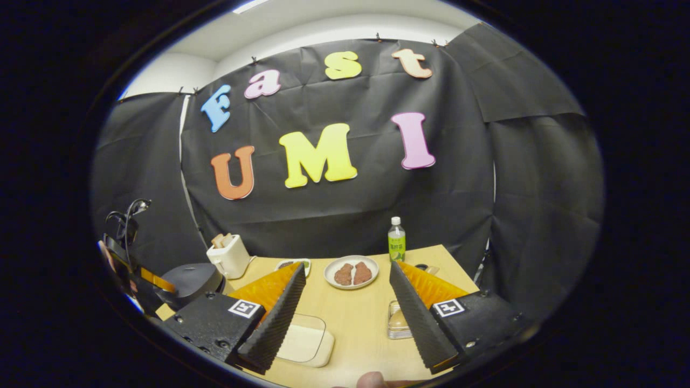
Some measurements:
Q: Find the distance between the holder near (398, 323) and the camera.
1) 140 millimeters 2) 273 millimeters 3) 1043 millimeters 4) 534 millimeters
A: 2
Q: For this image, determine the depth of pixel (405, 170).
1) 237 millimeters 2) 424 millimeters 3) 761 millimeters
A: 3
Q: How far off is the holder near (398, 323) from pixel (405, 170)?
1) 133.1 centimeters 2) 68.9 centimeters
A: 2
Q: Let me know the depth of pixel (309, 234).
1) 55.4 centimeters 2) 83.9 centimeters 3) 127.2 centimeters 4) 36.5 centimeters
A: 2
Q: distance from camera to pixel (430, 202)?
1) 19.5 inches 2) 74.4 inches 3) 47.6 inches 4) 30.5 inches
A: 4
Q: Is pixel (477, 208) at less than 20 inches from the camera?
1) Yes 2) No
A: 2
